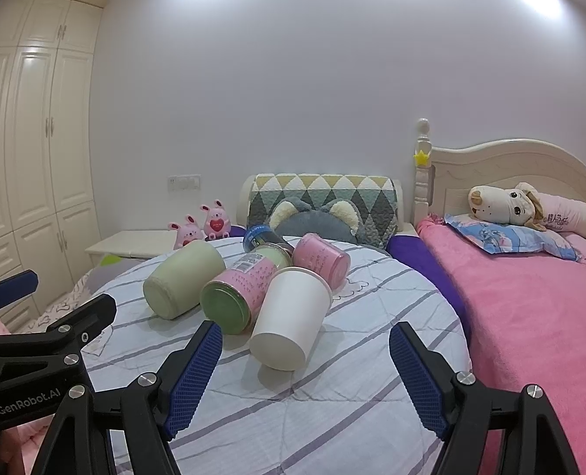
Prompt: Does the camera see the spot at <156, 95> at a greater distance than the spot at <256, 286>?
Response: yes

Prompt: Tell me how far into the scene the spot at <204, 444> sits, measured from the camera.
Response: 6 inches

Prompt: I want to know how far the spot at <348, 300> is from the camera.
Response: 13 inches

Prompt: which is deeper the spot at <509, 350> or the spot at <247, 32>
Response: the spot at <247, 32>

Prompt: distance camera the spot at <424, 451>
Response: 5 inches

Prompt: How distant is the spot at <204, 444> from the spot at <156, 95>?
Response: 68 inches

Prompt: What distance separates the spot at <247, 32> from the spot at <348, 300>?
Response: 57 inches

